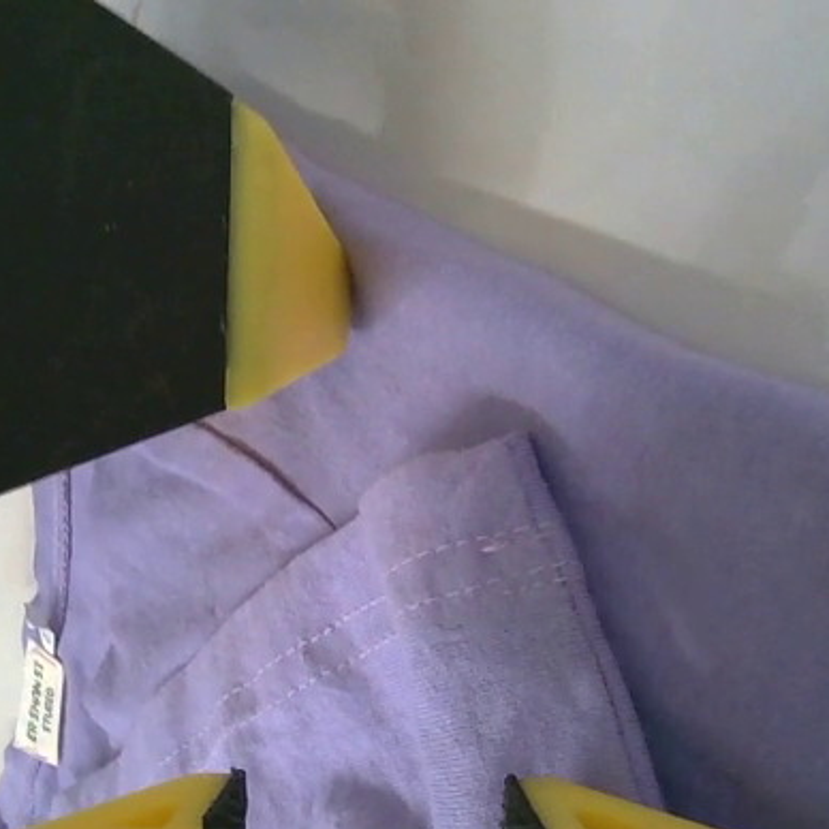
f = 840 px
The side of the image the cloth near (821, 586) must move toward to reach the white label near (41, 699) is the left.
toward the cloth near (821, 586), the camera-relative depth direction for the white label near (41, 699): closer
